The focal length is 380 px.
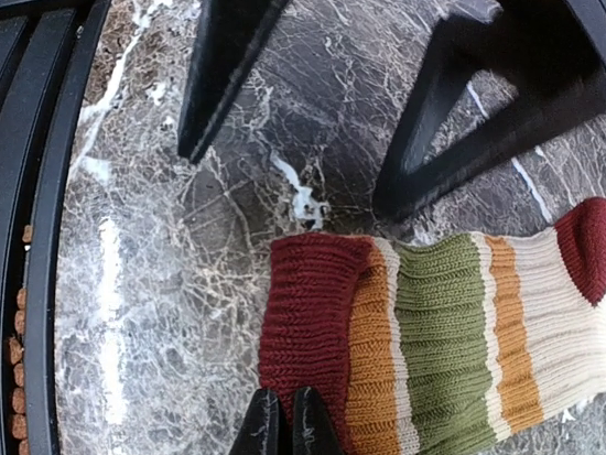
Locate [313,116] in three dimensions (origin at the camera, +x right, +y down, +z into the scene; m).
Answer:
(0.004, -0.045, 0.147)

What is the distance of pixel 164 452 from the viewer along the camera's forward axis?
0.088m

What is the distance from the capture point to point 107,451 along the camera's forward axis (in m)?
0.085

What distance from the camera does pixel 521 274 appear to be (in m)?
0.129

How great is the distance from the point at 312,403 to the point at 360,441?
2.5cm

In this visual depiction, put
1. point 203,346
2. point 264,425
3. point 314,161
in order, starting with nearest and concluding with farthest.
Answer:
point 264,425 → point 203,346 → point 314,161

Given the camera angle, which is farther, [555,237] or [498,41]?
[555,237]

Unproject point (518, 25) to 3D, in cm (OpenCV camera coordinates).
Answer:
(6.0, -5.4, 8.2)

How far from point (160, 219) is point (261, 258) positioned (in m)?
0.035

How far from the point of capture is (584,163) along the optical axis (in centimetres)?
17.9

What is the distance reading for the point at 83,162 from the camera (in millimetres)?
119

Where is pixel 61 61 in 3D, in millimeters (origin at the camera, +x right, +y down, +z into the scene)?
(-112, -77, 138)

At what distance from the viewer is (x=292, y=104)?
0.148 meters

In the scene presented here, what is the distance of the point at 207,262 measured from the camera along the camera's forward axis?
114 mm

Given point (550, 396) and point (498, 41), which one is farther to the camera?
point (550, 396)

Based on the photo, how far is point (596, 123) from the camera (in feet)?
0.666

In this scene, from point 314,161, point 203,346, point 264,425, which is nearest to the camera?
point 264,425

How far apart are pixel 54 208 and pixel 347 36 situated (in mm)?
156

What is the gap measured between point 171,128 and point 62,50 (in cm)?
8.1

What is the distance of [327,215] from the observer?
0.130m

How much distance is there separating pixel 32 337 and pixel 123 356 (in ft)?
0.103

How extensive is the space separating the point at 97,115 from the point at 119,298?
0.074m

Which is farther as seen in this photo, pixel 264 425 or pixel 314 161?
pixel 314 161
